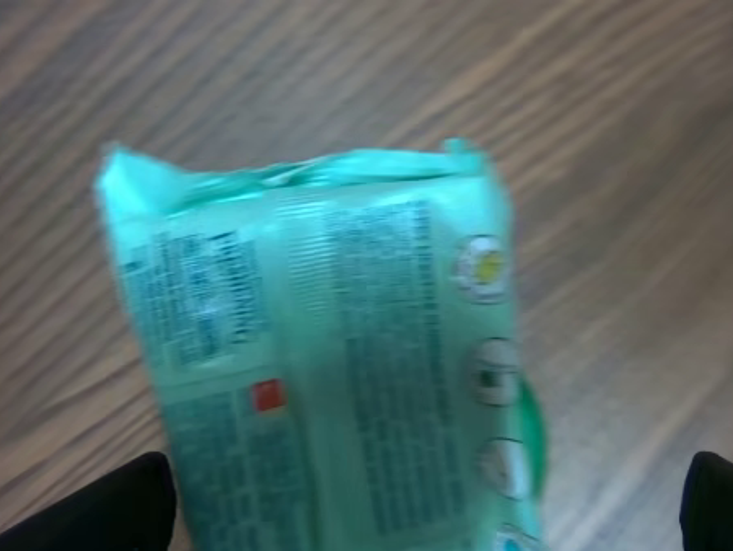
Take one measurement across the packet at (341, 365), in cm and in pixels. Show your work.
Physical size: about 6.6 cm
Opposite edges: (151, 374), (518, 357)
Apparent size = sqrt((518 - 151)^2 + (374 - 357)^2) = 367 px
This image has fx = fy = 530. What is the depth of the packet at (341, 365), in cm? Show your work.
Depth = focal length * physical size / apparent size = 530 * 6.6 / 367 = 9.5 cm
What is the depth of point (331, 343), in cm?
9.4
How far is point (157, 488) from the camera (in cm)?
8.9
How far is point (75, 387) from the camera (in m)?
0.188
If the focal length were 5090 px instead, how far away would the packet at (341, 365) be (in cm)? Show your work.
Depth = focal length * physical size / apparent size = 5090 * 6.6 / 367 = 91.5 cm
